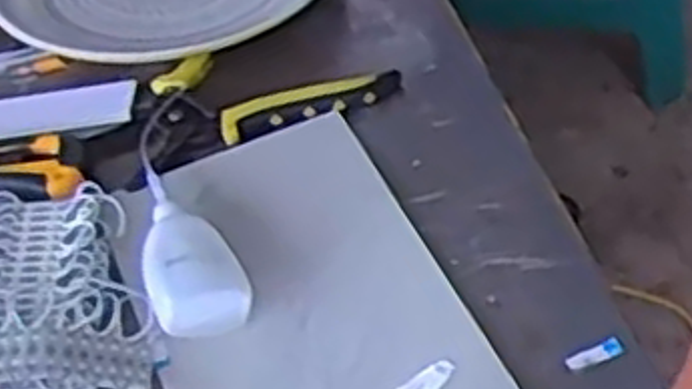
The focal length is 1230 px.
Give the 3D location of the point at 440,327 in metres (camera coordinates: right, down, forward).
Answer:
(0.043, 0.061, 0.561)

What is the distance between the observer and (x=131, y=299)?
57.6 cm

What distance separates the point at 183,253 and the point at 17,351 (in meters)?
0.084

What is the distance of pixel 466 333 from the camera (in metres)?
0.559

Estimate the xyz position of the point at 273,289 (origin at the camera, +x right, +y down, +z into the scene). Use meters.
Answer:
(-0.034, 0.045, 0.589)

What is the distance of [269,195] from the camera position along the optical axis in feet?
2.093

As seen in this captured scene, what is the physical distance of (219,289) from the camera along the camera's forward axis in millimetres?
565

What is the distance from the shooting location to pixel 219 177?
0.654m

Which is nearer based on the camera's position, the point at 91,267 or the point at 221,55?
the point at 91,267

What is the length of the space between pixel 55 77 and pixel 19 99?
2.5cm

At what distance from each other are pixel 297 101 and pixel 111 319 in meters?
0.173

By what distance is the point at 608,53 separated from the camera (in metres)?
1.744

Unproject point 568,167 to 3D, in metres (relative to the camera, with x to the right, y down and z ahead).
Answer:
(0.325, -0.039, 1.769)

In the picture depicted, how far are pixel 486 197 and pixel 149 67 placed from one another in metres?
0.214

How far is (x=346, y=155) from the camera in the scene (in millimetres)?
655

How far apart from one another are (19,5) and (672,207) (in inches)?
40.65

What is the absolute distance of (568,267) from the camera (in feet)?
1.889

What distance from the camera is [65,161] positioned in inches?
26.56

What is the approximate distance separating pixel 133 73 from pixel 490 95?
20.3cm
